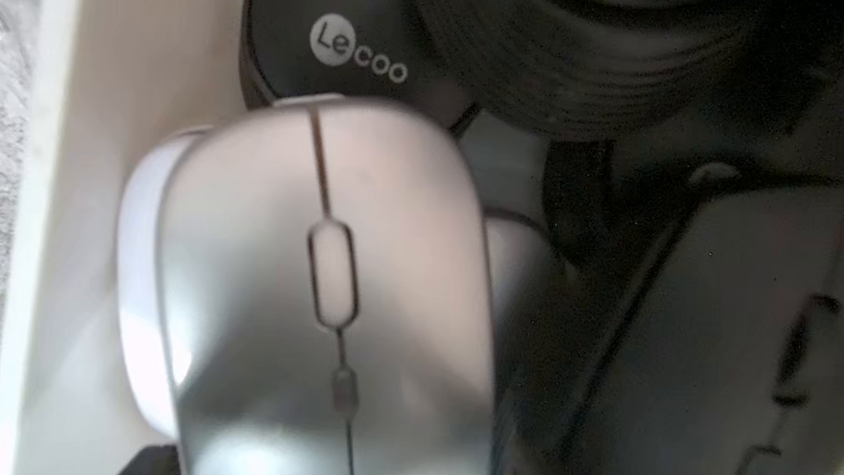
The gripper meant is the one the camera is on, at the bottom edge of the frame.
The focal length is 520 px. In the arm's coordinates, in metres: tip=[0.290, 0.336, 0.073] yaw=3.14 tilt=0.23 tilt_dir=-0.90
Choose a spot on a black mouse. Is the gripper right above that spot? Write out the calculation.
Black mouse: at (729, 342)
Spot straight below the gripper: (349, 472)
Gap right in the picture ≈ 0.060 m
Gap up in the picture ≈ 0.029 m
Picture right, in the arm's axes = (cos(yaw), sin(yaw)) = (cos(3.14), sin(3.14)) = (-1.000, 0.002)
Picture up, in the arm's axes = (-sin(yaw), cos(yaw)) = (-0.002, -1.000)
Move = gap right * picture right + gap up * picture up = 0.060 * (-1.000, 0.002) + 0.029 * (-0.002, -1.000) = (-0.060, -0.029) m
Goal = tip + move = (0.290, 0.336) + (-0.060, -0.029) = (0.230, 0.307) m
Distance to move = sqrt((-0.060)^2 + (-0.029)^2) = 0.067 m
Lined up (within 0.02 m)? 0.067 >= 0.02, so no
